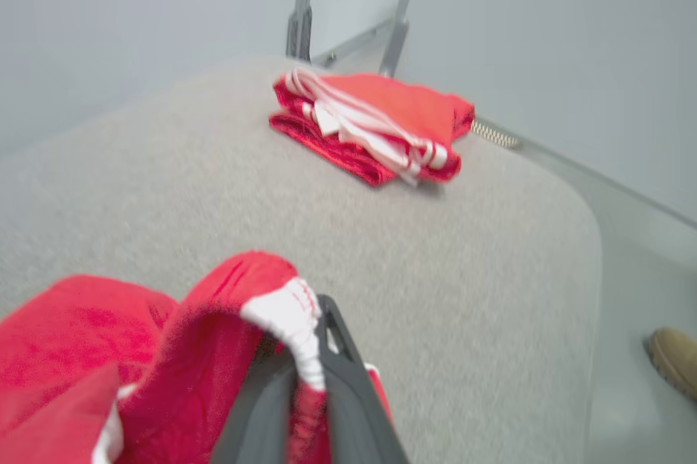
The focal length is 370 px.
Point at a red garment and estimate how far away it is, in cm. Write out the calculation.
Location: (379, 123)
Edge pixels: (281, 105), (452, 150)
Apparent size = √((452 - 281)² + (150 - 105)²) = 177 px
Real size ≈ 16.5 cm
Distance = focal length × real size / apparent size = 370 × 16.5 / 177 = 34.5 cm
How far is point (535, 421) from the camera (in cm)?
22.1
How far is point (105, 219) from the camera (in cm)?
25.4
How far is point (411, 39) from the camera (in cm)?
104.6
